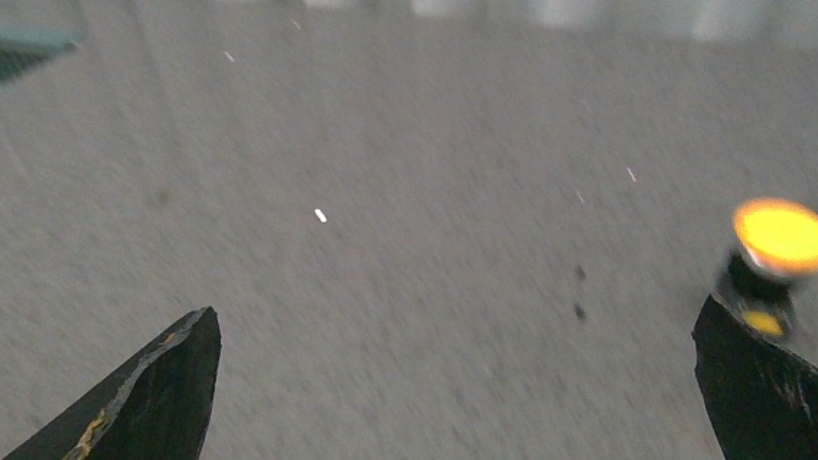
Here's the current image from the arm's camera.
What left-right shift would put the TCP in line with the yellow cap at x=788, y=238? Answer in a sentence.
The left-right offset of the yellow cap at x=788, y=238 with respect to the end effector is 6.3 inches right.
Robot self-check: advance 8 inches in gripper direction; still short of the yellow cap at x=788, y=238? Reply YES or NO.
NO.
